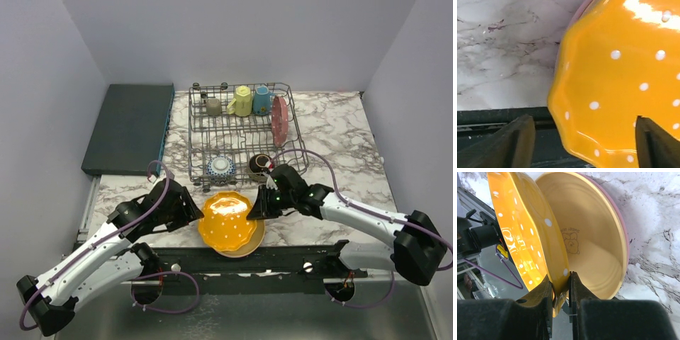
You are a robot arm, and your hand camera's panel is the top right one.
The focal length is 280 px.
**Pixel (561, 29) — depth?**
10.0 inches.

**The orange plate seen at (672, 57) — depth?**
8.6 inches.

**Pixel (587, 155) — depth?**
9.3 inches.

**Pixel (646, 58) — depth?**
8.5 inches.

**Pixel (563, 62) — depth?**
7.3 inches.

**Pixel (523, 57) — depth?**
9.8 inches.

